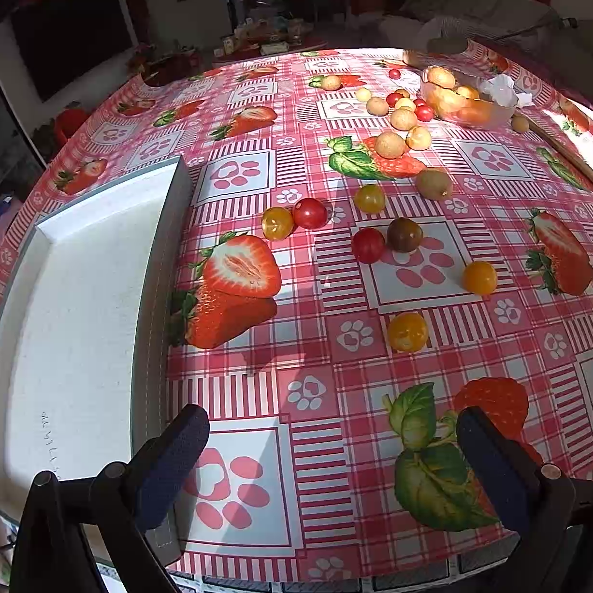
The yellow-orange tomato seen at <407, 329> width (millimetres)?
about 21 millimetres

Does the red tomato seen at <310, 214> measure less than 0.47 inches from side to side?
no

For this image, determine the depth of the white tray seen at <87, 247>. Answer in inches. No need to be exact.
about 8 inches

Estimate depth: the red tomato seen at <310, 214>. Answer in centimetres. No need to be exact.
about 18 centimetres

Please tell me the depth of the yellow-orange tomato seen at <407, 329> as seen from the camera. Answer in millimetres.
about 144 millimetres

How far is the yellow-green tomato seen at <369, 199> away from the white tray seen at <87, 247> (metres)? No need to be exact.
about 0.26 metres

